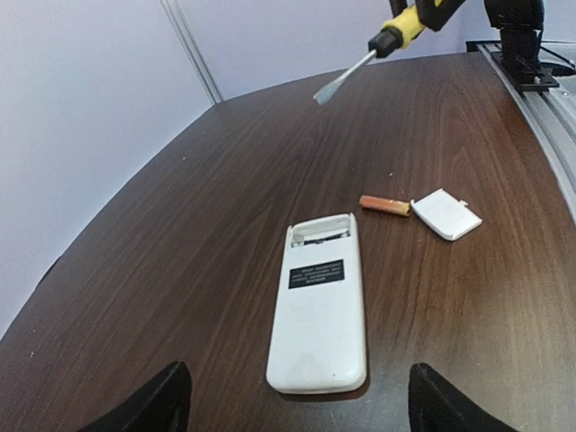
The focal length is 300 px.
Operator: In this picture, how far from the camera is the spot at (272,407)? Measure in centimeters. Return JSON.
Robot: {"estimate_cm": 15}
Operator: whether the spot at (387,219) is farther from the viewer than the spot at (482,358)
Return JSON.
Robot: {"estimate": true}
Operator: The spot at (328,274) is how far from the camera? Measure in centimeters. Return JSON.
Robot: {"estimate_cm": 19}
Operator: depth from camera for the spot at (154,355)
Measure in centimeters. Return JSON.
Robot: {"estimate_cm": 21}
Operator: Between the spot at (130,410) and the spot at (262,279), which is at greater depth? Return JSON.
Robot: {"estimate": "spot at (262,279)"}
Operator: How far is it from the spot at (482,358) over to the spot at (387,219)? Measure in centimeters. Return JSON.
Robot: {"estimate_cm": 13}
